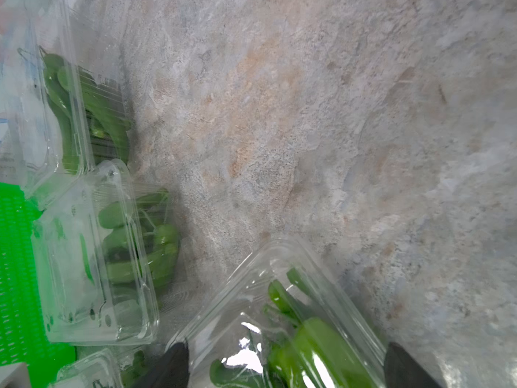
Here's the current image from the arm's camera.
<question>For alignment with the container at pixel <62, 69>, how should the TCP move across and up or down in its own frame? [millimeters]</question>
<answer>The sideways and vertical offset from the gripper's axis to the container at pixel <62, 69> is 212 millimeters to the left and 99 millimeters up.</answer>
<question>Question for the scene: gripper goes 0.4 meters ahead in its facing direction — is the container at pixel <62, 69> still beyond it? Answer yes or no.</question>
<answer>no</answer>
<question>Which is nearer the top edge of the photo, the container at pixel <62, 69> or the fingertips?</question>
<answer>The container at pixel <62, 69> is nearer the top of the photo than the fingertips.</answer>
